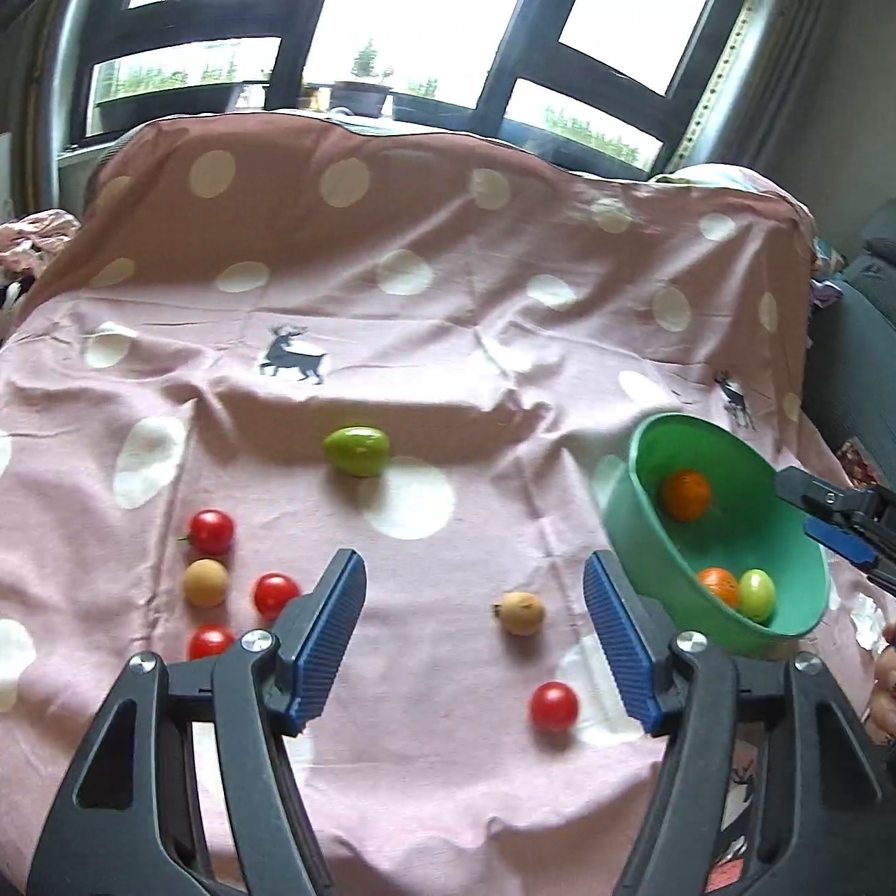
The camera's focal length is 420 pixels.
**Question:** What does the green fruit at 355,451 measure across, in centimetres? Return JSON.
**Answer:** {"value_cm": 4.6}

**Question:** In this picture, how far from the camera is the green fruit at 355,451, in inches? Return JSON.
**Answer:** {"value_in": 10.8}

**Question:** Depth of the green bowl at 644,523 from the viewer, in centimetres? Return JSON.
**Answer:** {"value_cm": 23.1}

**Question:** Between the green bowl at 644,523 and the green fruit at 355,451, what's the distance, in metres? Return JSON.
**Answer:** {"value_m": 0.189}

